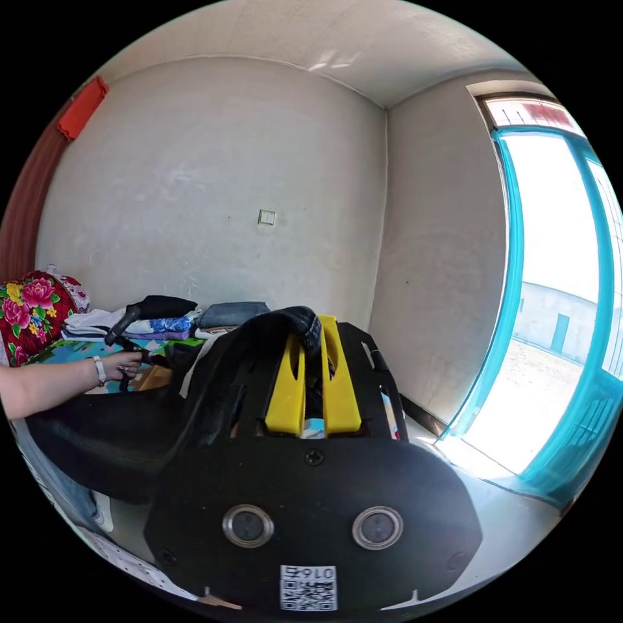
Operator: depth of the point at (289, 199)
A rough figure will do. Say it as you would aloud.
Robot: One hundred thirty-six centimetres.
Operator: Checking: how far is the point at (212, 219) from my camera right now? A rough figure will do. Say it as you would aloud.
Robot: One hundred thirteen centimetres.
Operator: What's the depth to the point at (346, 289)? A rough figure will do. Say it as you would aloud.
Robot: One hundred ninety-one centimetres.
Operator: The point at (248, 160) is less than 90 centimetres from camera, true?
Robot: No.
